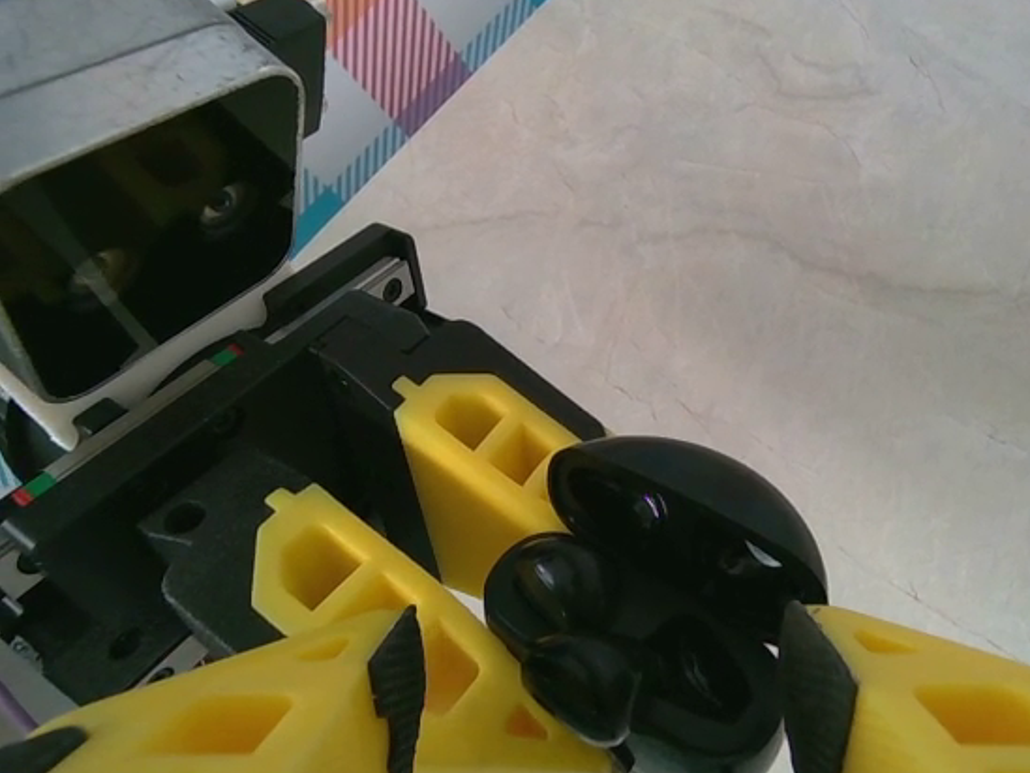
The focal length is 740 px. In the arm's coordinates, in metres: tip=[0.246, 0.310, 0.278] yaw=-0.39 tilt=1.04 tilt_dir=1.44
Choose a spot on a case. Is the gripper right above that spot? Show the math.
Case: at (700, 749)
Going straight down, the gripper lands at: (628, 657)
Gap right in the picture ≈ 0.006 m
Gap up in the picture ≈ -0.010 m
Picture right, in the arm's axes = (cos(yaw), sin(yaw)) = (cos(-0.39), sin(-0.39)) = (0.925, -0.380)
Picture up, in the arm's axes = (-sin(yaw), cos(yaw)) = (0.380, 0.925)
Move = gap right × picture right + gap up × picture up = 0.006 × (0.925, -0.380) + (-0.010) × (0.380, 0.925) = (0.002, -0.012) m
Goal = tip + move = (0.246, 0.310) + (0.002, -0.012) = (0.248, 0.298) m
Length of the move = √(0.002² + (-0.012)²) = 0.012 m
Lined up (within 0.02 m)? 0.012 < 0.02, so yes
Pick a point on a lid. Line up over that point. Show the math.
Lid: at (693, 501)
Going straight down, the gripper lands at: (628, 657)
Gap right in the picture ≈ 0.011 m
Gap up in the picture ≈ 0.022 m
Picture right, in the arm's axes = (cos(yaw), sin(yaw)) = (cos(-0.39), sin(-0.39)) = (0.925, -0.380)
Picture up, in the arm's axes = (-sin(yaw), cos(yaw)) = (0.380, 0.925)
Move = gap right × picture right + gap up × picture up = 0.011 × (0.925, -0.380) + 0.022 × (0.380, 0.925) = (0.019, 0.016) m
Goal = tip + move = (0.246, 0.310) + (0.019, 0.016) = (0.265, 0.326) m
Length of the move = √(0.019² + 0.016²) = 0.025 m
Lined up before moving (within 0.02 m)? 0.025 ≥ 0.02, so no
